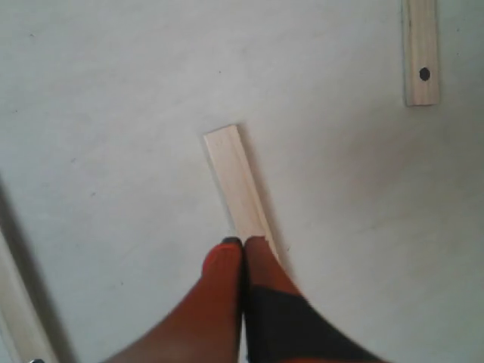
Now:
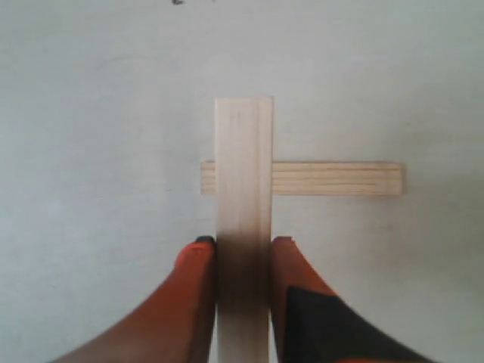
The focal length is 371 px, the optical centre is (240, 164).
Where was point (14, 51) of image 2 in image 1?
out of view
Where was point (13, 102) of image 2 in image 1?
out of view
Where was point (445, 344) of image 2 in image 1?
[214, 20]
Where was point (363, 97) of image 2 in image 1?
out of view
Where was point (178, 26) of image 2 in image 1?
out of view
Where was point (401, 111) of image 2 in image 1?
out of view
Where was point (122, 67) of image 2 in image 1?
out of view
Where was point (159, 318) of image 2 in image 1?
on the gripper
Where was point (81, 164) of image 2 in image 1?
out of view
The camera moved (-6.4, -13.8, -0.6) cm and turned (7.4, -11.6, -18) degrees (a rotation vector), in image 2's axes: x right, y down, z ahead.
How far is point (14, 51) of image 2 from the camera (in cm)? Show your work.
Same point in image 1: out of view, so can't triangulate
Depth by eye ≈ 20.4 cm
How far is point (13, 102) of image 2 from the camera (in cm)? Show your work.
Same point in image 1: out of view, so can't triangulate
Depth by eye ≈ 20.2 cm
